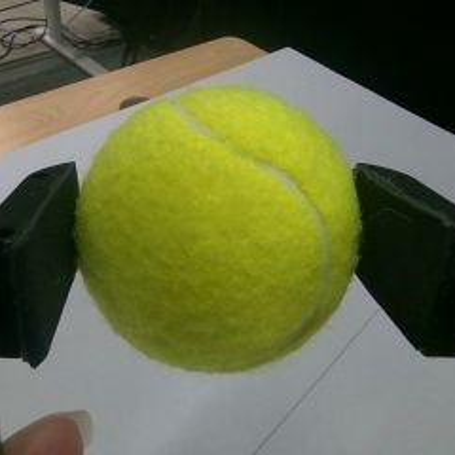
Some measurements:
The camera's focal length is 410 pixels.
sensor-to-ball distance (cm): 8.1
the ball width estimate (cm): 6.6
